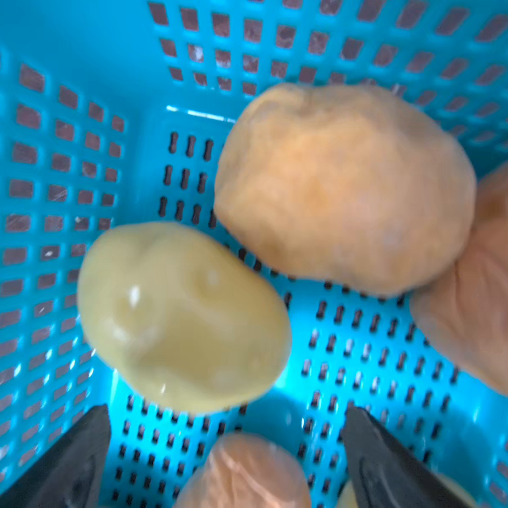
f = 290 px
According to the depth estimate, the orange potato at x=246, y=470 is 13.0 centimetres from the camera.
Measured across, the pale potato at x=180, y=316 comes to 6.2 centimetres.
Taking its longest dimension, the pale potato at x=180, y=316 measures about 8.9 centimetres.
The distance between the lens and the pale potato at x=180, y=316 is 10.3 centimetres.
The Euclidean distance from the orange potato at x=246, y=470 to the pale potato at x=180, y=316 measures 8.0 centimetres.
